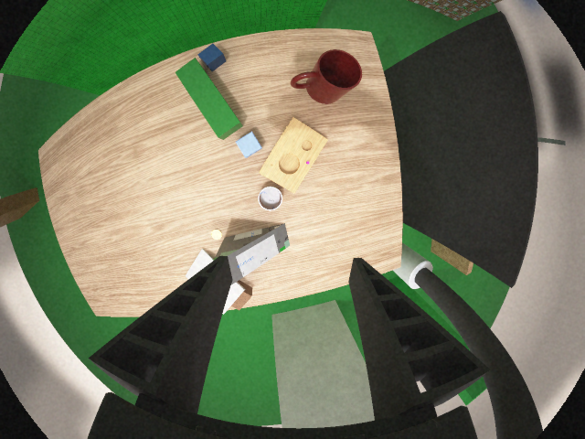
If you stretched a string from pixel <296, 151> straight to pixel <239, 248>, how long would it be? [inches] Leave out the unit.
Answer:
7.6
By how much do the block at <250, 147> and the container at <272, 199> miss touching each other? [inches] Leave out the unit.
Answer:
2.5
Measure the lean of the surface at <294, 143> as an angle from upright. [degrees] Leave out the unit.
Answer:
90
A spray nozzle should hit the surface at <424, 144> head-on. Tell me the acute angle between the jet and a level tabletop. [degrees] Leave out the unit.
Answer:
0
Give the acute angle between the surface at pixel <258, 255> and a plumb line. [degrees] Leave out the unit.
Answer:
48
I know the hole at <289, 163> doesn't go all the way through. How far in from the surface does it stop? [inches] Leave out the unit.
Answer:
0.5
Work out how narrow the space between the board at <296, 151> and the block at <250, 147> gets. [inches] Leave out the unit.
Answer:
0.7
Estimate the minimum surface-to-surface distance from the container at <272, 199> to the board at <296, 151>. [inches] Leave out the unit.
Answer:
0.3
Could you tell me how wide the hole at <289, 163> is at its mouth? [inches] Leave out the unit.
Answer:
1.5
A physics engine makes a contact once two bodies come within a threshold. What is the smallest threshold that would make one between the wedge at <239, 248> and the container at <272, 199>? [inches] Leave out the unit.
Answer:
1.5
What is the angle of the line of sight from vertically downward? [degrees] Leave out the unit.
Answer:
18
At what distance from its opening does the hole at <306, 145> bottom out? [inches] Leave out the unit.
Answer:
0.3
